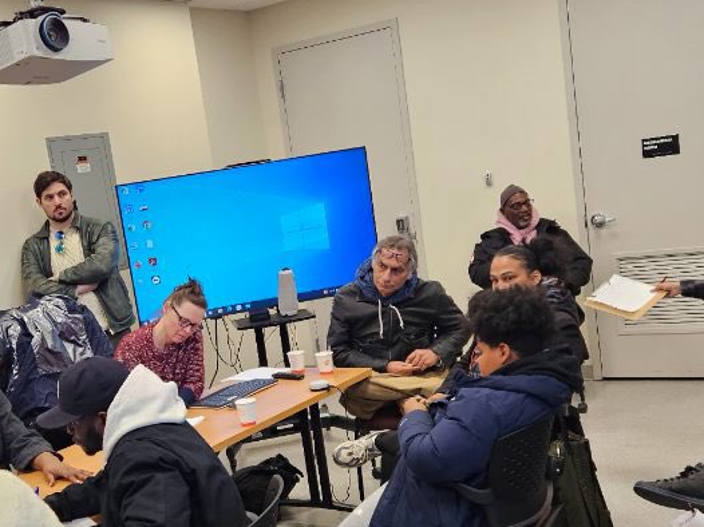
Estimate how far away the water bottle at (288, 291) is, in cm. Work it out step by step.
Endpoints: (288, 268), (288, 315)
True span ≈ 24.1 cm
Span in pixels = 315 - 268 = 47 px
Focal length ≈ 930 px
Depth = focal length * true span / span in pixels = 930 * 24.1 / 47 = 476.9 cm
